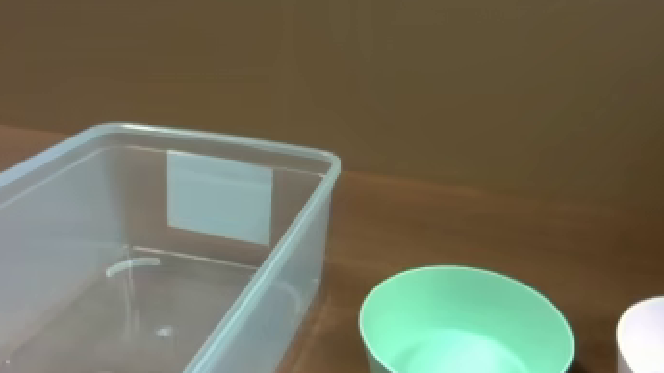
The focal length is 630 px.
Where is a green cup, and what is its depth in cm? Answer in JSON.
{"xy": [468, 339], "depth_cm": 39.9}
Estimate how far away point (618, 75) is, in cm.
55.6
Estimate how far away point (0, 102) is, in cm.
67.5
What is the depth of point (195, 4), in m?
0.593
